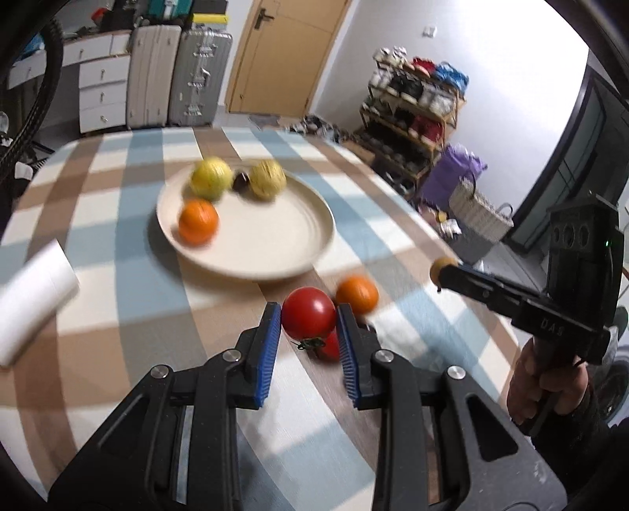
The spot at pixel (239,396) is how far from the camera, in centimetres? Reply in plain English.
Seen from the camera, the spot at pixel (239,396) lies at a depth of 6.5 centimetres.
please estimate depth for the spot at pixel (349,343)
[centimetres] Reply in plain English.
The range from the camera to the spot at pixel (349,343) is 9.1 centimetres.
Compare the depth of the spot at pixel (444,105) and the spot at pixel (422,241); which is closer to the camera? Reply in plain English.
For the spot at pixel (444,105) versus the spot at pixel (422,241), closer to the camera is the spot at pixel (422,241).
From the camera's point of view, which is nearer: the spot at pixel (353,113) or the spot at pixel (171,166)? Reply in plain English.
When the spot at pixel (353,113) and the spot at pixel (171,166) are compared by distance to the camera, the closer is the spot at pixel (171,166).
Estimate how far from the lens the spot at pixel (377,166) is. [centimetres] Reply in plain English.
The camera is separated from the spot at pixel (377,166) by 168.0 centimetres.
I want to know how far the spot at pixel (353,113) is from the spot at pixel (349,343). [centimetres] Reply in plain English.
A straight line from the spot at pixel (353,113) to the spot at pixel (349,343) would be 235.7 centimetres long.
